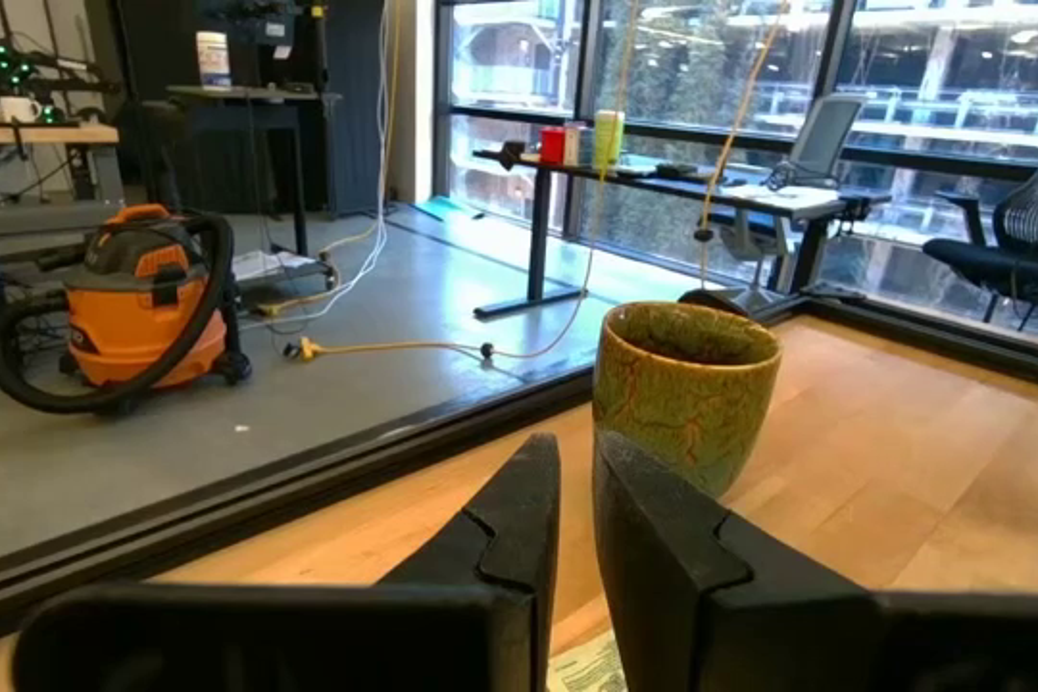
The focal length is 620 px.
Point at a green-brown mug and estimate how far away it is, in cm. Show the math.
Position in the image: (689, 368)
Endpoints: (596, 371), (763, 416)
Span in the image = sqrt((763 - 596)**2 + (416 - 371)**2) = 173 px
Actual span ~ 9.3 cm
Depth = focal length * actual span / span in the image = 620 * 9.3 / 173 = 33.3 cm
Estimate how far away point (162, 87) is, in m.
3.056
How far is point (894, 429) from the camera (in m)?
0.509
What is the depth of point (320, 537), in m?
0.349
